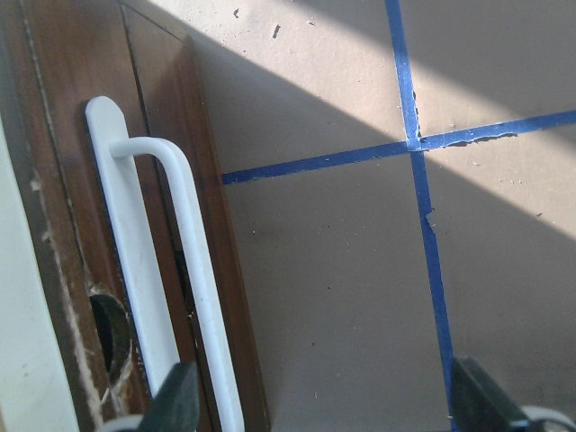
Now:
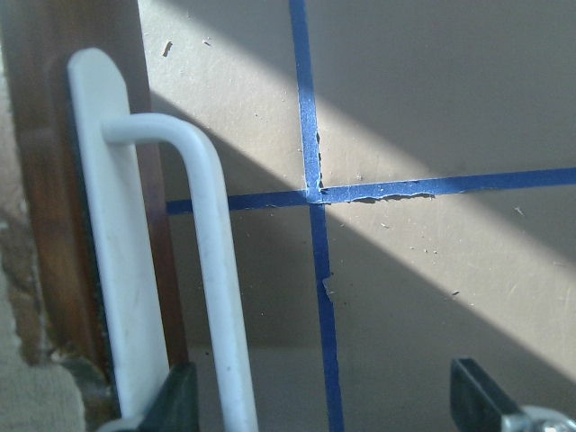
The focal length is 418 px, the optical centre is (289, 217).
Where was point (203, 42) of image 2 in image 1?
[308, 23]
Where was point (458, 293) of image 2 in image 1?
[541, 214]
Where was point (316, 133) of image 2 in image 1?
[412, 91]
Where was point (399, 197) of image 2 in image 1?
[487, 139]
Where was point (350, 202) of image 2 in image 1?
[445, 147]
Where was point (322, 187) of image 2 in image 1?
[421, 137]
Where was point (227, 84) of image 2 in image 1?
[331, 56]
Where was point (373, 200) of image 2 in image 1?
[465, 143]
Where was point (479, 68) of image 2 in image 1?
[548, 25]
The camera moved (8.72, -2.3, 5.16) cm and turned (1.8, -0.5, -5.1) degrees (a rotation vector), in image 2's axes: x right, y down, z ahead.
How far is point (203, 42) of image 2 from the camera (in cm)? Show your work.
Match in image 1: (308, 23)
Lens distortion: small
With the camera's turn undone = (308, 23) rotated by (-1.8, 0.5, 5.1) degrees = (328, 41)
Shift in x = 328 - 203 = 125 px
Pixels from centre = 328 - 289 = 39 px
Depth = (focal length × move right - pixels from centre × move ahead) / shift = (418 × 8.72 - 39 × 5.16) / 125 = (3644.96 - 201.24) / 125 = 3443.72 / 125 = 27.5 cm
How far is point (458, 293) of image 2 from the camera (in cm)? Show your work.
Match in image 1: (541, 214)
Lens distortion: small
With the camera's turn undone = (541, 214) rotated by (-1.8, 0.5, 5.1) degrees = (545, 250)
Shift in x = 545 - 458 = 87 px
Pixels from centre = 545 - 289 = 256 px
Depth = (focal length × move right - pixels from centre × move ahead) / shift = (418 × 8.72 - 256 × 5.16) / 87 = (3644.96 - 1320.96) / 87 = 2324 / 87 = 26.7 cm
